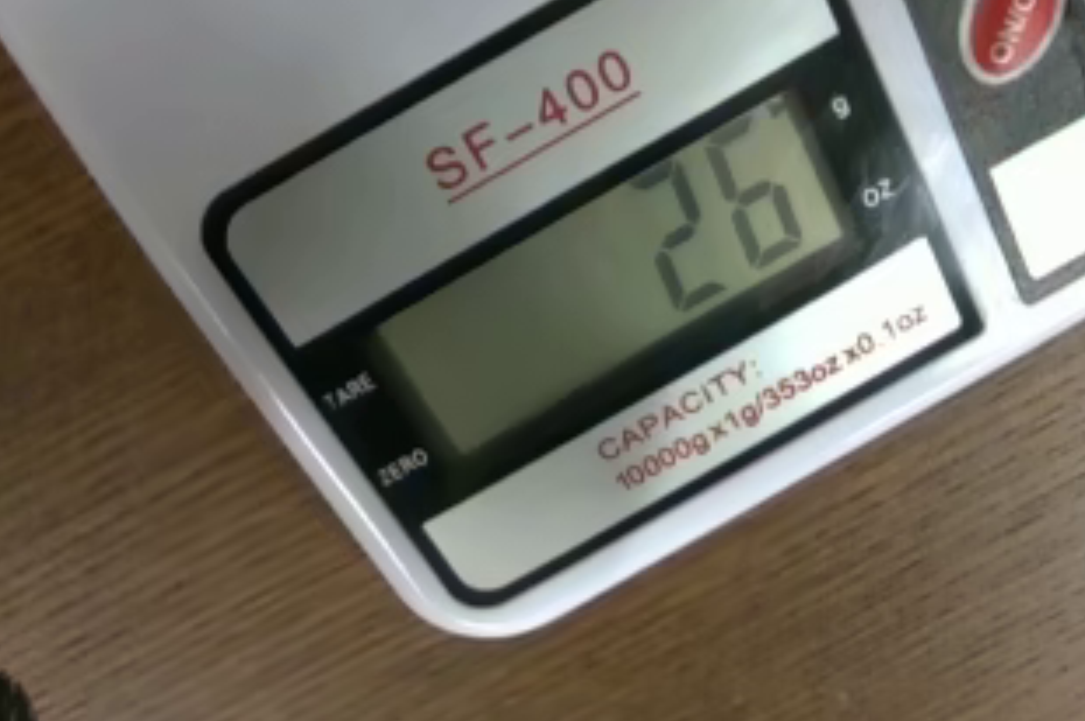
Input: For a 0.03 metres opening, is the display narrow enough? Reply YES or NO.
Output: YES
